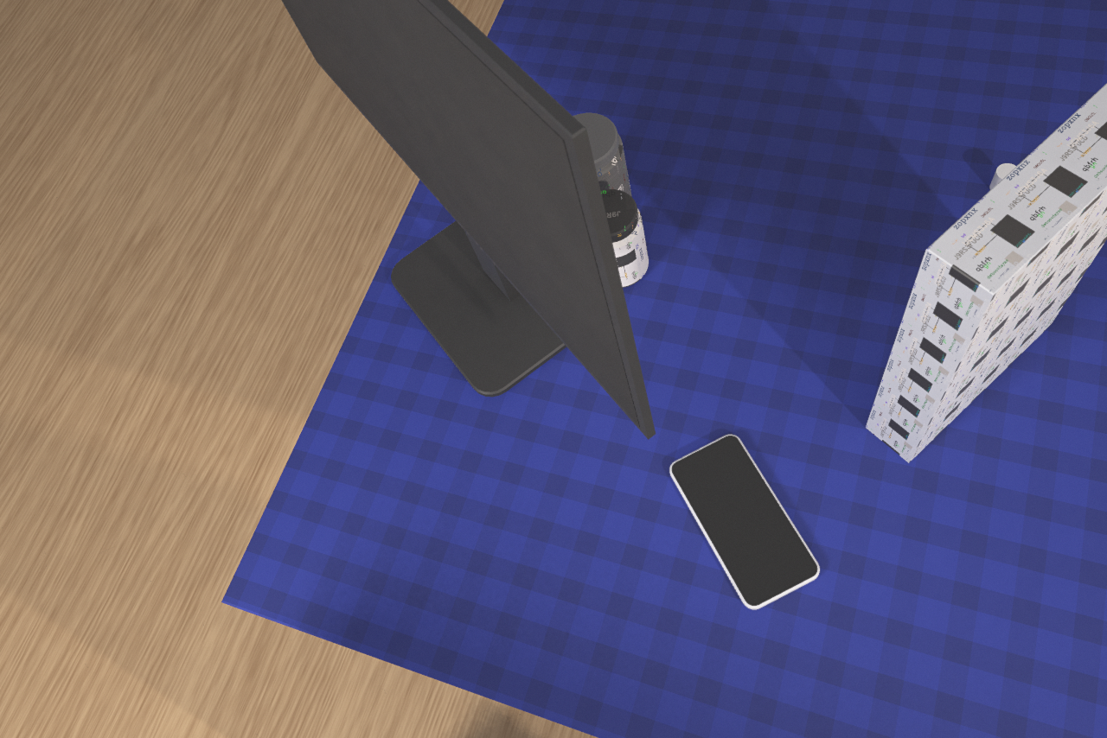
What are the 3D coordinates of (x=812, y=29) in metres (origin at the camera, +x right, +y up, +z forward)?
(0.315, 0.413, 1.061)

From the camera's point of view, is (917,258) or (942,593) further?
(917,258)

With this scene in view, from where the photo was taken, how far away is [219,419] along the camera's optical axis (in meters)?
1.844

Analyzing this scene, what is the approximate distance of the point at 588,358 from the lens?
27.87 inches

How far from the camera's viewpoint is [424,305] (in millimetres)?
979

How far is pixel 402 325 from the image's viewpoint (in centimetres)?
98.5

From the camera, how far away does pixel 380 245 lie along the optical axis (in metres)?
1.967

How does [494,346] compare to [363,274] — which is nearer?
[494,346]

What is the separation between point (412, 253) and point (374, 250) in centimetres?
99.0

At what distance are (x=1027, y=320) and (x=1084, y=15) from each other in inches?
20.11

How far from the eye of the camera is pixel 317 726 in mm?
1526

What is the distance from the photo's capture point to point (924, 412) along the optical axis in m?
0.718

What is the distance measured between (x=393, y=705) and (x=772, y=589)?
96.1cm

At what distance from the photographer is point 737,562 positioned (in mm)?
793

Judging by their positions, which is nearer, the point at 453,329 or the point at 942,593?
the point at 942,593

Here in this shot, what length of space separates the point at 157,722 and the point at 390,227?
3.605 ft

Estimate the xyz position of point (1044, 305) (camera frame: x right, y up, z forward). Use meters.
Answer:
(0.406, 0.053, 0.723)
